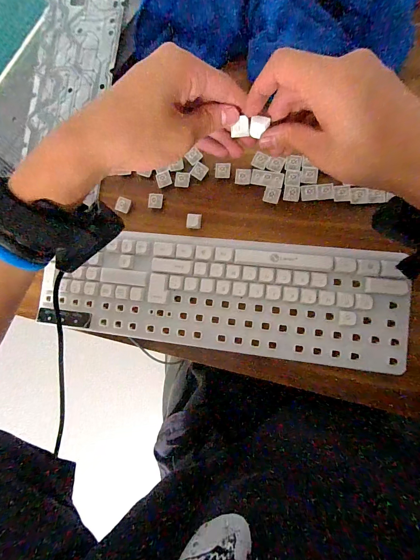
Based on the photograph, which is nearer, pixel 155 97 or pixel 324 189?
pixel 155 97

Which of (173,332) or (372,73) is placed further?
(173,332)

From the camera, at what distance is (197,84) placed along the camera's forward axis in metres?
0.205

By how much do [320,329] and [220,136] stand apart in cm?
22.3

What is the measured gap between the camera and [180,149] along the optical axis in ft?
0.710

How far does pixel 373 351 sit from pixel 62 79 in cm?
49.7

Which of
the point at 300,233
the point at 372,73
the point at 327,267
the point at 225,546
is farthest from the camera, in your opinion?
the point at 300,233

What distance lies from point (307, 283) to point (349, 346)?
0.260 ft

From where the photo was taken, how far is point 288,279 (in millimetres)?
302

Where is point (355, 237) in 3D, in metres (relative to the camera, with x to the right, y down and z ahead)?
(0.165, -0.048, 0.308)

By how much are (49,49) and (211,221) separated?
314mm

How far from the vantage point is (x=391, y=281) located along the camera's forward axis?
0.932 feet

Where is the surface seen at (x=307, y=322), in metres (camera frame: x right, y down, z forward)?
(0.107, 0.047, 0.297)

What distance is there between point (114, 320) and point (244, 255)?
0.175 meters

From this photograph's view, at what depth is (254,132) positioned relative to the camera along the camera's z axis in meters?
0.244

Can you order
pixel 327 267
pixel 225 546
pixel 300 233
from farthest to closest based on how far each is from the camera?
pixel 300 233, pixel 327 267, pixel 225 546

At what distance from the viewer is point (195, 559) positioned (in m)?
0.207

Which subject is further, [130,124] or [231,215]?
[231,215]

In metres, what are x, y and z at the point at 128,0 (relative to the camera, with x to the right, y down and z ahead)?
(-0.104, -0.359, 0.350)

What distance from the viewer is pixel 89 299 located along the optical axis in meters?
0.337

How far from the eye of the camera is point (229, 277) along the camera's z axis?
0.313m

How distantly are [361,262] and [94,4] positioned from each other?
1.518 feet

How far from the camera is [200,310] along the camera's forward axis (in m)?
0.318
